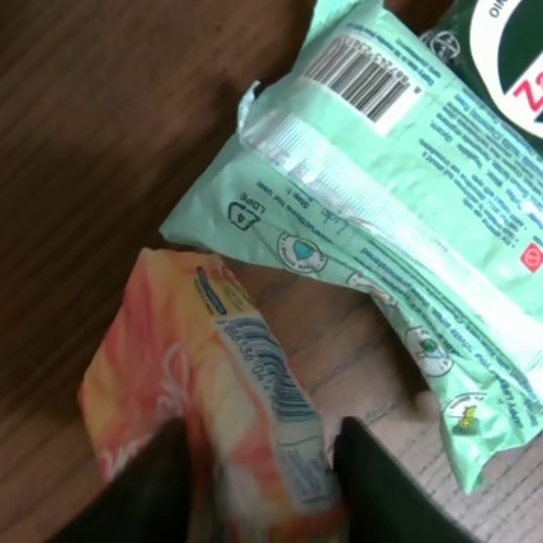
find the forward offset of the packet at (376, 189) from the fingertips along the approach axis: About 0.034 m.
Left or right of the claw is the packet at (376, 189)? Going by the photo, right.
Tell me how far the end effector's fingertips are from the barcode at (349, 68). Roughly 0.085 m.
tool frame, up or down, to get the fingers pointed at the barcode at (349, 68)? It's up.
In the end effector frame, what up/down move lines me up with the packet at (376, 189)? 0.041 m up relative to the gripper axis.
